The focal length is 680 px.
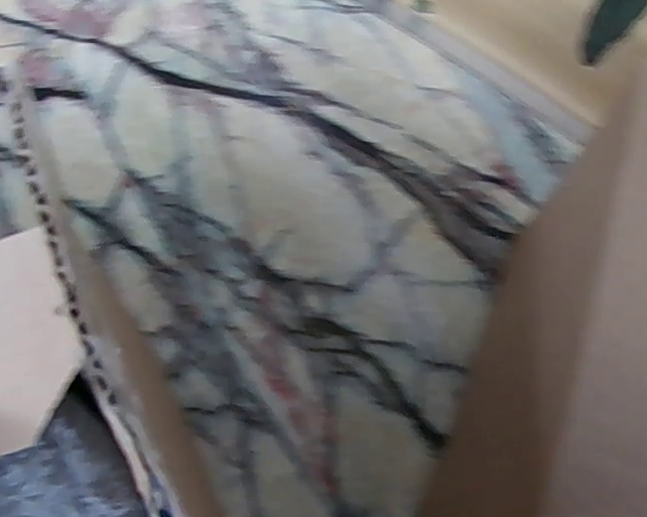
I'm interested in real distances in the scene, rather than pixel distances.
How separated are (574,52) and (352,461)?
0.29m

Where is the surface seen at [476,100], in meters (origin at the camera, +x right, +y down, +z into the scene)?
(0.098, -0.105, 0.427)

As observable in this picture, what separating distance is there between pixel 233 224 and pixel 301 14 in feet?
0.55

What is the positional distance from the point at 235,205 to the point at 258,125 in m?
0.06

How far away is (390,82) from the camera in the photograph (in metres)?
0.42

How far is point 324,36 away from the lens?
0.44m

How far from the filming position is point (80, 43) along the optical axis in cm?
41.9

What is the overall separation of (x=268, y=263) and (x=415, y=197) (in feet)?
0.31

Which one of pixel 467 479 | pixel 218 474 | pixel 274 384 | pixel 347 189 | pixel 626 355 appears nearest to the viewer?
pixel 626 355

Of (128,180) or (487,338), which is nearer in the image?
(487,338)

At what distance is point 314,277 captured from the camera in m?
0.36

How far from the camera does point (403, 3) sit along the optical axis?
1.541ft

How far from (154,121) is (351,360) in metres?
0.19

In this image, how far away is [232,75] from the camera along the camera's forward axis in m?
0.42

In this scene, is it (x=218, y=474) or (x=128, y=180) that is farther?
(x=128, y=180)

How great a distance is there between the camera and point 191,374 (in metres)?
0.34

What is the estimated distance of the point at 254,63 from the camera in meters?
0.42

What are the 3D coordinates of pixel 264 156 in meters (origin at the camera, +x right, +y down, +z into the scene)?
(-0.035, -0.060, 0.393)

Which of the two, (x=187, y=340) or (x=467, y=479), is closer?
(x=467, y=479)

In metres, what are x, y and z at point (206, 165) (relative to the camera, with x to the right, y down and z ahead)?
(-0.068, -0.054, 0.387)

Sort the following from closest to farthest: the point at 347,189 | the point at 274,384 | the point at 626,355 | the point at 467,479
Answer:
the point at 626,355 → the point at 467,479 → the point at 274,384 → the point at 347,189

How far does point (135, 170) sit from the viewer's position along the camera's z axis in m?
0.38

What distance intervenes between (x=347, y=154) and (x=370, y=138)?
19mm
